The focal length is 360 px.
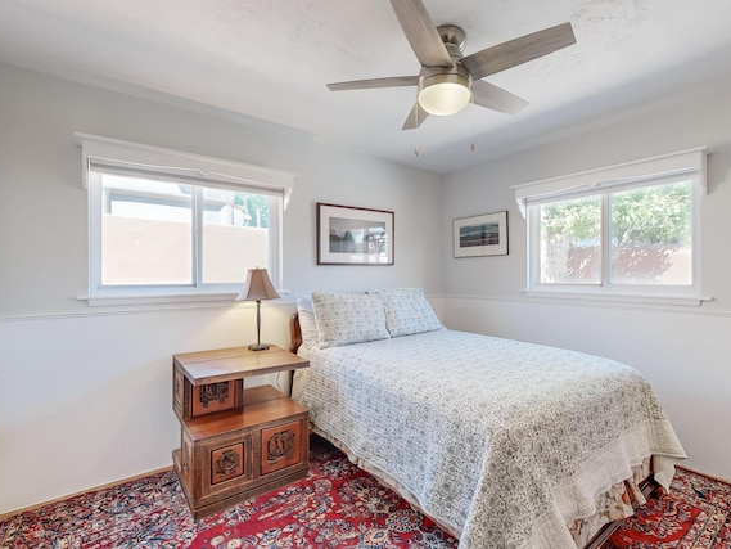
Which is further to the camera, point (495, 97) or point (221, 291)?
point (221, 291)

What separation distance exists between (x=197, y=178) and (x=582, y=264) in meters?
3.09

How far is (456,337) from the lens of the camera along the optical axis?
282 centimetres

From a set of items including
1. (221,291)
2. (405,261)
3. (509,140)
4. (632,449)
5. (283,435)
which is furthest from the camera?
(405,261)

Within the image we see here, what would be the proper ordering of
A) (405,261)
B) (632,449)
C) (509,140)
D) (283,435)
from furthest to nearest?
(405,261)
(509,140)
(283,435)
(632,449)

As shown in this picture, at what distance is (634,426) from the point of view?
1845mm

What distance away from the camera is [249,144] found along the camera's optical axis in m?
2.71

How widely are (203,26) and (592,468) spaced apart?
2.65m

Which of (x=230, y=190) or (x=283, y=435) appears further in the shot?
(x=230, y=190)

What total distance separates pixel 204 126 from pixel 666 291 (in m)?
3.43

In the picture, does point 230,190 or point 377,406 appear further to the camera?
point 230,190

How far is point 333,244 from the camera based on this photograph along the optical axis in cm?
320

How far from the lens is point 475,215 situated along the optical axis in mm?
3737

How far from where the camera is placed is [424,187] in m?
3.95

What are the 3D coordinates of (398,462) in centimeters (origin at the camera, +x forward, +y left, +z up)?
(176, -16, -92)

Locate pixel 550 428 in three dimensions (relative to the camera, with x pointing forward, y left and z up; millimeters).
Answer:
(1473, -747, -624)

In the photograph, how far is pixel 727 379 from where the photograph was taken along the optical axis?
7.44ft

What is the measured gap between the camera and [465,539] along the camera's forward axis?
1.29 meters

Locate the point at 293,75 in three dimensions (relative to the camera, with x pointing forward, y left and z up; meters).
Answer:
(2.05, 0.42, 1.15)

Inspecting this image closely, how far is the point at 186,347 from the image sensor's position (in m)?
2.42

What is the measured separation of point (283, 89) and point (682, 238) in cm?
284

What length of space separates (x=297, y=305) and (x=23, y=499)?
75.4 inches

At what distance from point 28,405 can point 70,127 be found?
1.60 m
